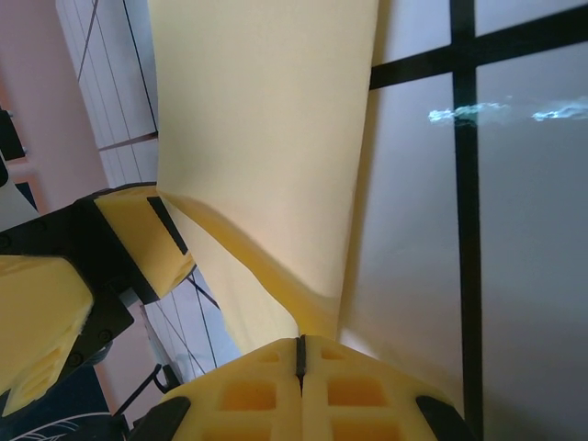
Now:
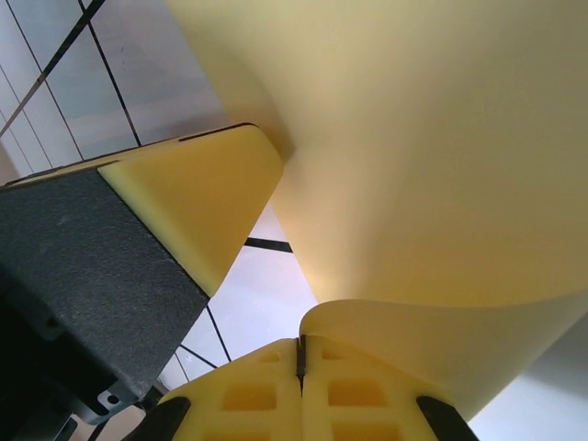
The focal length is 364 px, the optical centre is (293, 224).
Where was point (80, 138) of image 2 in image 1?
hidden
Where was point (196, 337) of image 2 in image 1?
[203, 359]
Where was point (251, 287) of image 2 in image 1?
[232, 346]
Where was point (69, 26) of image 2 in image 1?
[148, 130]
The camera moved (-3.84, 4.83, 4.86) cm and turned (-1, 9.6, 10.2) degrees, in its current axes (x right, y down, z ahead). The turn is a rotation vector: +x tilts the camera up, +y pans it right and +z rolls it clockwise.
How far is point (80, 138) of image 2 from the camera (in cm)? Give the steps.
In image 1: hidden, so can't triangulate
Depth ≈ 22.6 cm
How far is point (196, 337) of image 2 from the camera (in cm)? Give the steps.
In image 1: (203, 359)
Lens distortion: small
Corrected for the turn = (203, 359) rotated by (1, -9.6, -10.2) degrees = (163, 379)
Disparity in y = 379 - 337 = 42 px
Pixels from centre = 379 - 224 = 155 px
Depth = (focal length × move down - pixels from centre × move ahead) / disparity = (364 × 4.83 - 155 × 4.86) / 42 = (1758.12 - 753.3) / 42 = 1004.82 / 42 = 23.9 cm
